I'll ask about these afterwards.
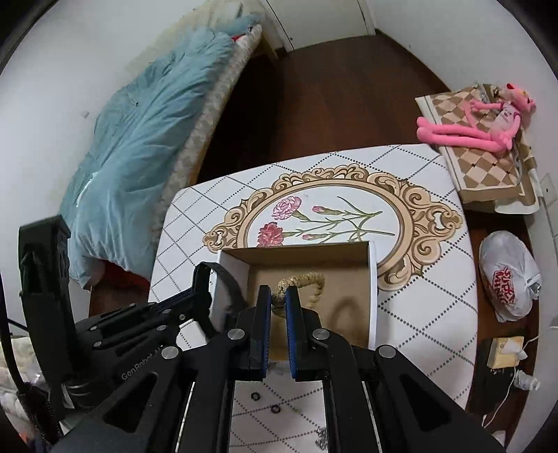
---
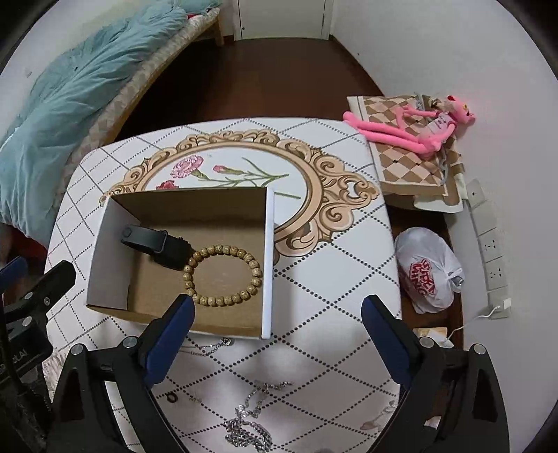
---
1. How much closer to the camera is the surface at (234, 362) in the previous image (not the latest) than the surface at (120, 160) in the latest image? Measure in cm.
21.7 centimetres
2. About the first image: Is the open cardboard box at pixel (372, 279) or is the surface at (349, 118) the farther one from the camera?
the surface at (349, 118)
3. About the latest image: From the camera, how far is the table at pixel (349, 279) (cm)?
21.7 centimetres
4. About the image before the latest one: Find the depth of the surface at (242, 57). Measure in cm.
86.9 centimetres
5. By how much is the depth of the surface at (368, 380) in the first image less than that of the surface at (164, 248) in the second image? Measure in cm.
12.2 centimetres
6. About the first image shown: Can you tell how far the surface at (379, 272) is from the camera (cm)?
23.8 centimetres
